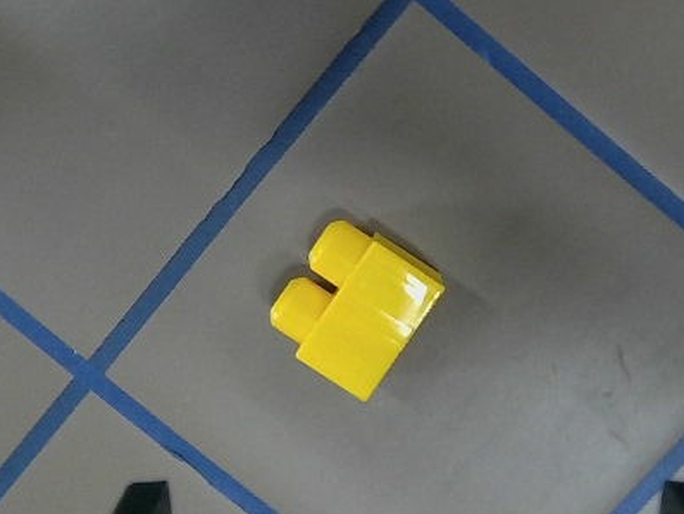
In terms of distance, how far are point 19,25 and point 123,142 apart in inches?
2.62

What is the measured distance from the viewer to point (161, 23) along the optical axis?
0.342m

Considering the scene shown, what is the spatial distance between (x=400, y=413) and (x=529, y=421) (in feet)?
0.194

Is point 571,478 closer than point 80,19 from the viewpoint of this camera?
No

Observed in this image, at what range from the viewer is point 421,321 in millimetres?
347

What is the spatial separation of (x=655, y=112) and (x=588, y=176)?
1.56 inches

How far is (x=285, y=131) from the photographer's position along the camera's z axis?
34.8 centimetres

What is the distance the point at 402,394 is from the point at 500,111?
0.441 feet

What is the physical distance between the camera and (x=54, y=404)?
37.3cm

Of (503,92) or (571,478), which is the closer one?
(503,92)

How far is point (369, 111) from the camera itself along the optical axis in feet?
1.134

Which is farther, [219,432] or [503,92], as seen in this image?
[219,432]

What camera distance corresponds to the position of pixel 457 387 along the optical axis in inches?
14.42

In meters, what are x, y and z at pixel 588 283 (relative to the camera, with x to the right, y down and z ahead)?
(0.110, 0.012, 0.356)

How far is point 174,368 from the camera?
36.8cm

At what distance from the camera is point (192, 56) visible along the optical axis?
1.128 feet

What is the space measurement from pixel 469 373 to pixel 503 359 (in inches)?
0.66

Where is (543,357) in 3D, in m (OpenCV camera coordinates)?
(0.091, 0.045, 0.363)

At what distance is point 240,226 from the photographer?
14.02 inches

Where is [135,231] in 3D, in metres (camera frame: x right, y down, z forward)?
(-0.092, -0.011, 0.358)

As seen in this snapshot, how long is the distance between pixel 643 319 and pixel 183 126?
0.222m
